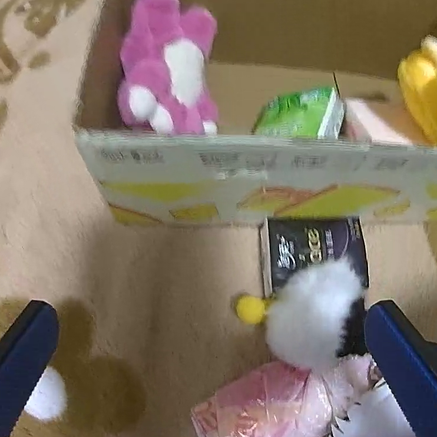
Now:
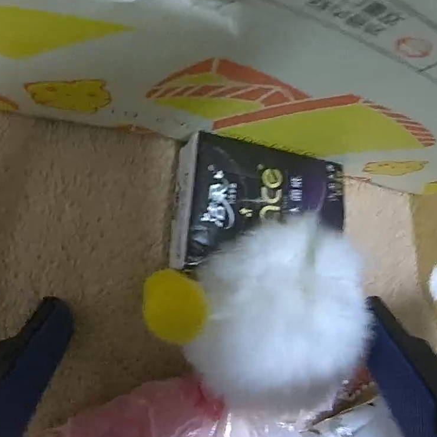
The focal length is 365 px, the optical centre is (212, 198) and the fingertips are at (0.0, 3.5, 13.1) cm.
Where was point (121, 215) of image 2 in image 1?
[233, 271]
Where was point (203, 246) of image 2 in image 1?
[280, 280]
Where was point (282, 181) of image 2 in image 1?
[319, 236]
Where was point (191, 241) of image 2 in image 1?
[273, 278]
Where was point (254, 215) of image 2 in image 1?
[306, 258]
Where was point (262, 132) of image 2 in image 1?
[302, 211]
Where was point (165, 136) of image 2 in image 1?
[250, 224]
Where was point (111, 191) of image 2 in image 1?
[225, 258]
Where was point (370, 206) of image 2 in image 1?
[391, 238]
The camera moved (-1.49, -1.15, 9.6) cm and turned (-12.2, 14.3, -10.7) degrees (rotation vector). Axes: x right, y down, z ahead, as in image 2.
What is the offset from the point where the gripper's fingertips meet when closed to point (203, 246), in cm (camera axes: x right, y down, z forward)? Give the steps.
In image 1: (280, 280)
Lens distortion: small
Corrected for the turn = (280, 280) rotated by (12.2, -14.3, 10.7) degrees = (179, 203)
Shift in y = 203 − 246 = -43 px
Pixels from centre = 203 − 198 = 5 px
Depth = (focal length × move down − pixels from centre × move ahead) ÷ shift = (365 × (-1.15) − 5 × 9.6) ÷ (-43) = (-419.75 − 48) ÷ (-43) = -467.75 ÷ (-43) = 10.9 cm
Right of the camera = (x − centre x) × depth ÷ focal length = (203 − 212) × 10.9 ÷ 365 = -0.3 cm
Down from the camera = (y − centre y) × depth ÷ focal length = (246 − 198) × 10.9 ÷ 365 = 1.4 cm
Offset = (right, down, depth) − fingertips = (-0.3, 1.4, 10.9) − (0.0, 3.5, 13.1) = (-0.3, -2.1, -2.2) cm
Between the fingers? no
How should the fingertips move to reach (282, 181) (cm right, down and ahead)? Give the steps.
In image 1: (319, 236)
Lens distortion: too large to triangulate
Estimated depth ≈ 12.5 cm
Right of the camera = (x − centre x) × depth ÷ focal length = (282 − 212) × 12.5 ÷ 365 = 2.4 cm
Down from the camera = (y − centre y) × depth ÷ focal length = (181 − 198) × 12.5 ÷ 365 = -0.6 cm
Offset = (right, down, depth) − fingertips = (2.4, -0.6, 12.5) − (0.0, 3.5, 13.1) = (2.4, -4.1, -0.6) cm
Between the fingers? no
